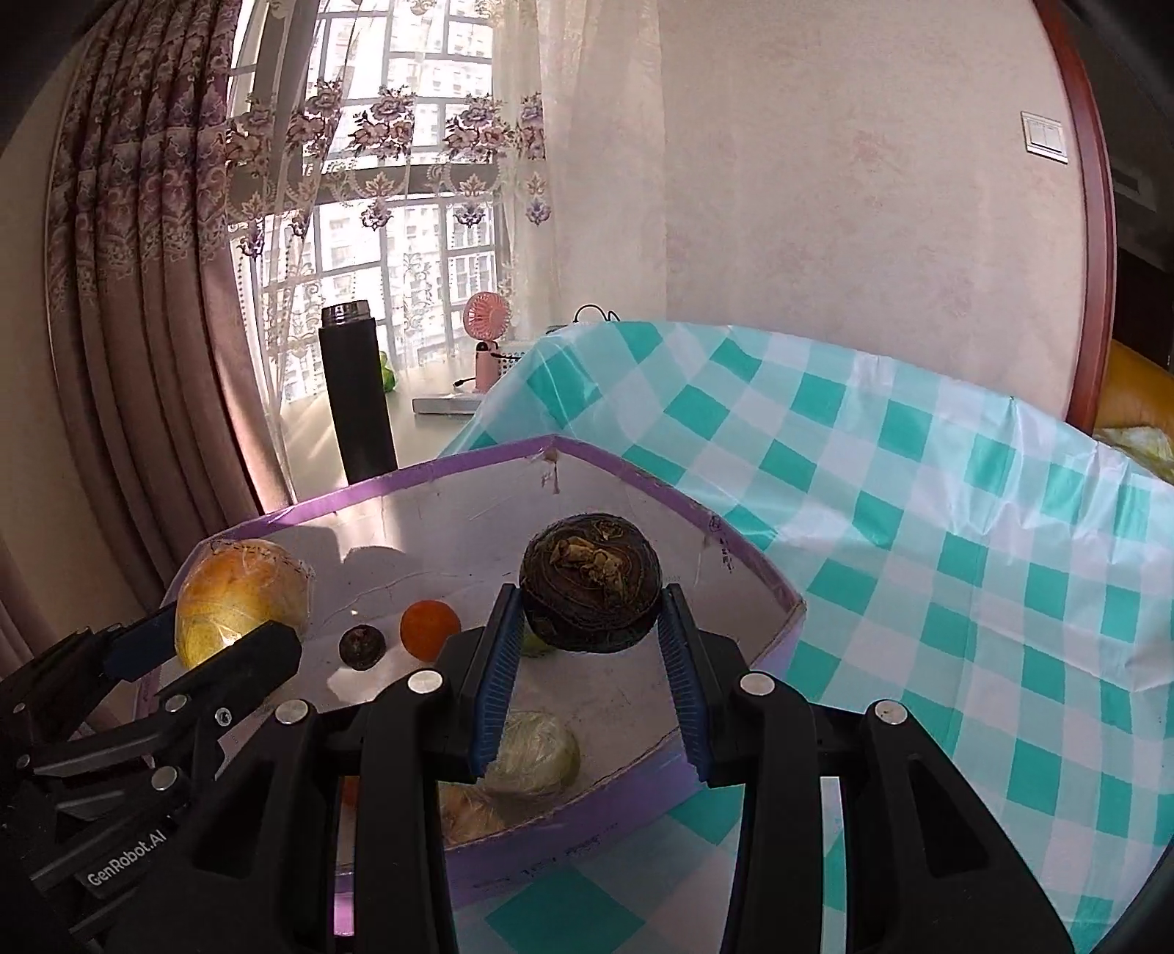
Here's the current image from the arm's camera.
> If the left and right halves of the photo were swapped, would the plastic-wrapped yellow fruit @ 242,584 end up in the left half?
A) no
B) yes
A)
> Which of the dark brown round fruit @ 588,581 or the orange @ 430,621 could a straight wire from the camera reach using the shorter length?
A) the orange
B) the dark brown round fruit
B)
> Would moving the plastic-wrapped yellow fruit @ 242,584 a bit to the right, as the camera sees it, bring it sideways closer to the dark brown round fruit @ 588,581?
A) yes
B) no
A)
> When rendering a z-buffer whose values increase with distance from the camera, which has the larger value, the orange @ 430,621 or the plastic-wrapped yellow fruit @ 242,584?
A) the orange
B) the plastic-wrapped yellow fruit
A)
